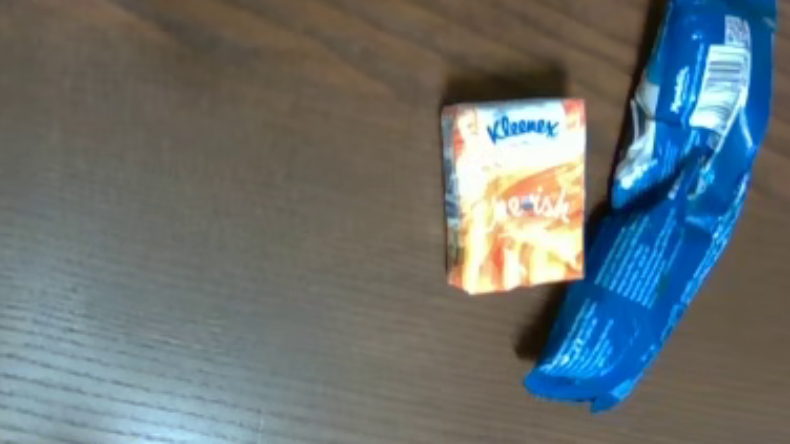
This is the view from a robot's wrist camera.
Q1. After the wrist spins the camera 180 degrees about its viewing axis, where does the blue wrapper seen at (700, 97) appear, left or right?
A1. Left.

Q2. With x growing to the right, is centre_x minus the blue wrapper's x less than zero?
A2. Yes.

